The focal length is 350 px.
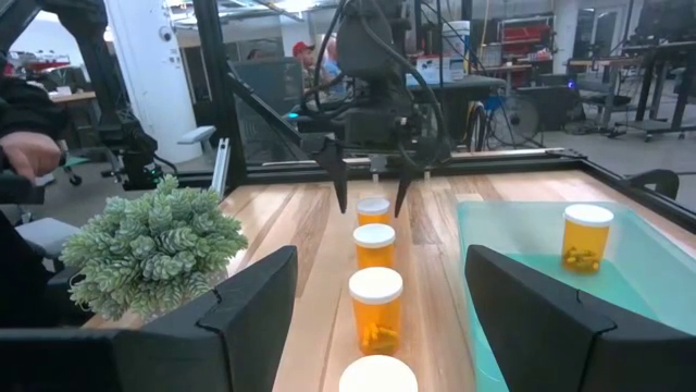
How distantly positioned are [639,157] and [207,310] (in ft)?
12.359

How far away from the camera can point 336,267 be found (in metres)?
0.453

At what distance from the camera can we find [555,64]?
3.653 meters

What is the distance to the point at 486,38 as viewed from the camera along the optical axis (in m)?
3.437

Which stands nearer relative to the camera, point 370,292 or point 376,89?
point 370,292

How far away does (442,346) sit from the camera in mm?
317

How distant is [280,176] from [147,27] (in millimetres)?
3315

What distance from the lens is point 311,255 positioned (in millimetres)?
487

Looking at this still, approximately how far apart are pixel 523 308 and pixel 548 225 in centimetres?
39.8

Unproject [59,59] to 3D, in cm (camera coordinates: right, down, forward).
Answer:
(-263.3, -125.9, 318.2)

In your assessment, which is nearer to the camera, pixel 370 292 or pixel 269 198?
pixel 370 292

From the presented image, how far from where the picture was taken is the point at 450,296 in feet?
1.246

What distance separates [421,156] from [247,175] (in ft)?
1.598

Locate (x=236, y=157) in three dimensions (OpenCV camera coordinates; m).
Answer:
(-0.243, -0.088, 0.769)

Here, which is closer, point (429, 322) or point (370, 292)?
point (370, 292)

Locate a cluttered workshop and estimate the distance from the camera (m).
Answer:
(522, 65), 3.516 m

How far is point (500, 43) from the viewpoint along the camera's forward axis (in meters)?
3.475

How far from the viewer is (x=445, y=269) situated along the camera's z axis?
0.428 metres
